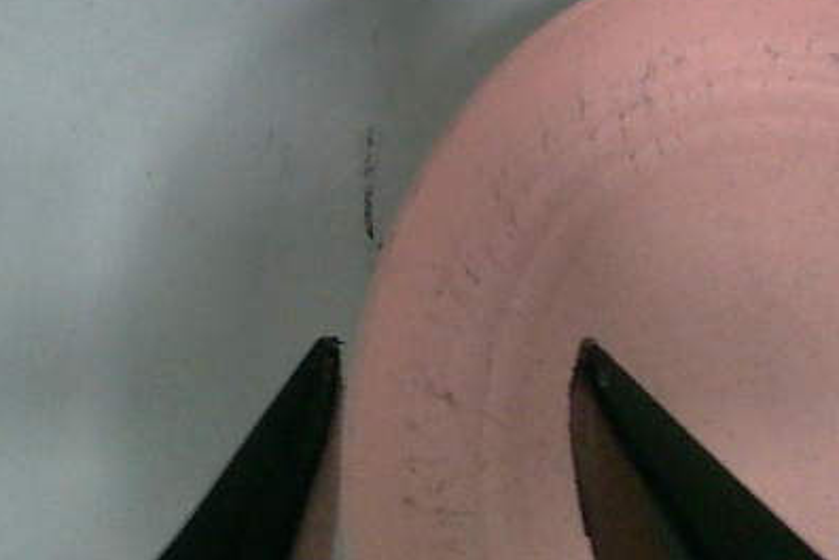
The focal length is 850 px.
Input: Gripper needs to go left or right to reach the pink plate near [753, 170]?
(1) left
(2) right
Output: (2) right
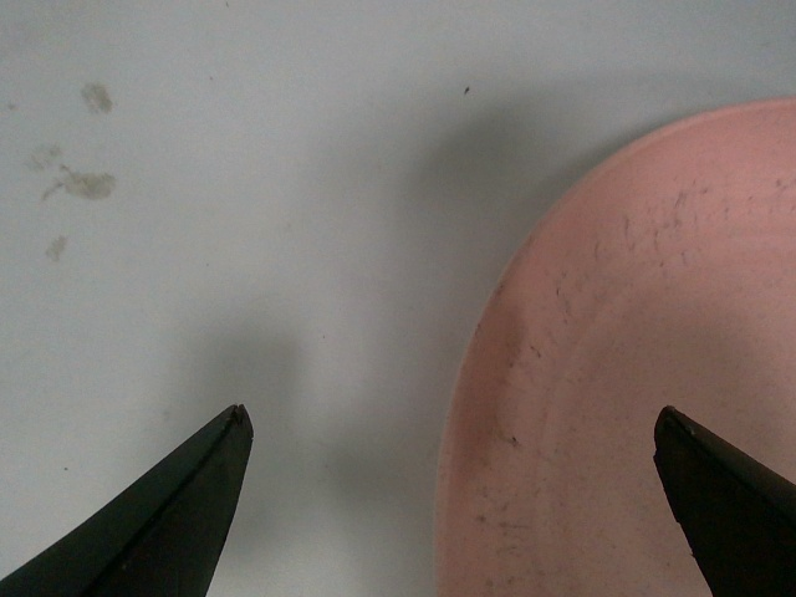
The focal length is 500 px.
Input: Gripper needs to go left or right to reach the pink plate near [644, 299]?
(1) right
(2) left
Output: (1) right
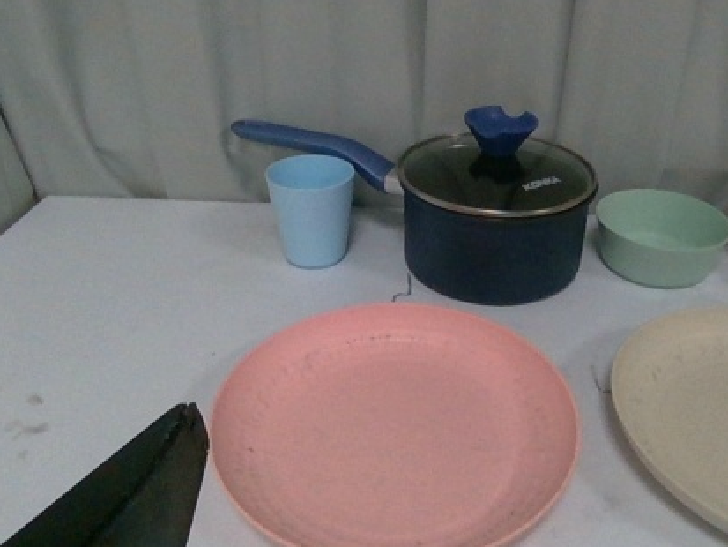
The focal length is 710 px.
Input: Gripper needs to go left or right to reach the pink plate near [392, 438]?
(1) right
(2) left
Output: (2) left
